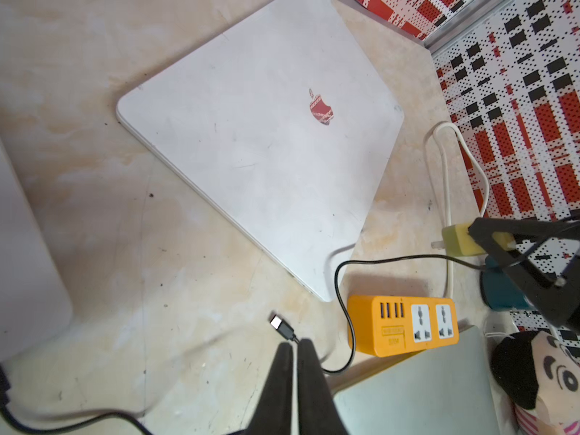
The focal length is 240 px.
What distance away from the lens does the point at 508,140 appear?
0.502 m

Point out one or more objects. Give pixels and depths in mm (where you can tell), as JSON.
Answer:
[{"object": "doll", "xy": [541, 376], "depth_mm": 325}, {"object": "angled white laptop", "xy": [261, 139], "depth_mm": 210}, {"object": "thin black cable", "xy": [341, 301]}, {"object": "small silver-tipped plug", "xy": [277, 322], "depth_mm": 196}]

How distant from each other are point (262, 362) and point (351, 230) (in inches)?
5.51

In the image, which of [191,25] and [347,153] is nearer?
[191,25]

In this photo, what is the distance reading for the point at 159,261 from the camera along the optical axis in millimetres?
160

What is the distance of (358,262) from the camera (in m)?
0.261

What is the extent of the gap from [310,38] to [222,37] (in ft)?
0.380

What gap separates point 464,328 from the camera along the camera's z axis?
34.5 centimetres

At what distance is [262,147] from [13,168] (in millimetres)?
148

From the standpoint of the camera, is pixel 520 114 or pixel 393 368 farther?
pixel 520 114

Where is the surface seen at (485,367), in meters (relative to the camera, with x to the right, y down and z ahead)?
(0.284, 0.203, 0.351)

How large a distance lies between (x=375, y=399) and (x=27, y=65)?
33.9cm

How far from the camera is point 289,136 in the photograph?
8.97 inches

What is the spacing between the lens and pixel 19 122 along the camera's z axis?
0.445 feet

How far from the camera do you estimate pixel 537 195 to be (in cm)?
48.0

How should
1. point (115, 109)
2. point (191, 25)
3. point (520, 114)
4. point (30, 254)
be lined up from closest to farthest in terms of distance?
point (30, 254)
point (115, 109)
point (191, 25)
point (520, 114)

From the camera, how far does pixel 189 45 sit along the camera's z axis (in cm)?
20.3

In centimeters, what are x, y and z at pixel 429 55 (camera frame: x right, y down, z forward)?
(29.8, -32.4, 51.3)
